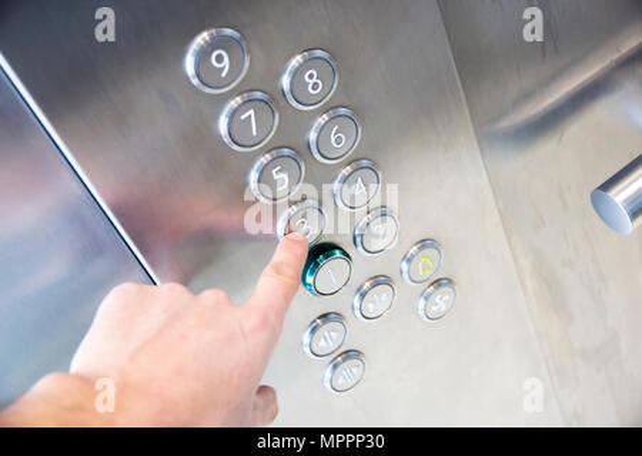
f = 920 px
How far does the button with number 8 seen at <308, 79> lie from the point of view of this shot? Approximately 51.4 centimeters
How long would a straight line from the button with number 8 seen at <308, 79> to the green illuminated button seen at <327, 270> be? Approximately 12.3 centimeters
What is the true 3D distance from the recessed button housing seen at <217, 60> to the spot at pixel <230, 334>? Approximately 14.6 centimeters
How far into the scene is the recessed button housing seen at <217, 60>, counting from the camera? Approximately 48.1 centimeters
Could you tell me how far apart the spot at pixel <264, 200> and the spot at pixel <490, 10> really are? Approximately 18.0 centimeters
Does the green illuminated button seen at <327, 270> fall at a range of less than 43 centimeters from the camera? No
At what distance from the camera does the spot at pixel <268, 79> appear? Approximately 50.1 centimeters
